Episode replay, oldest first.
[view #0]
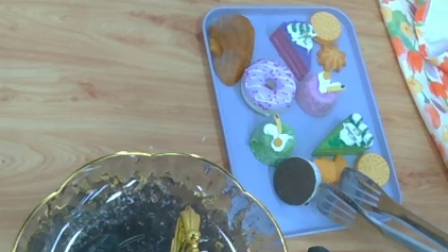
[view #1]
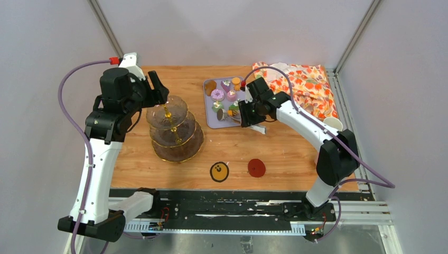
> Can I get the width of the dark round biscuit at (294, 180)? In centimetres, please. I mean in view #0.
The dark round biscuit at (294, 180) has a width of 5.6 centimeters.
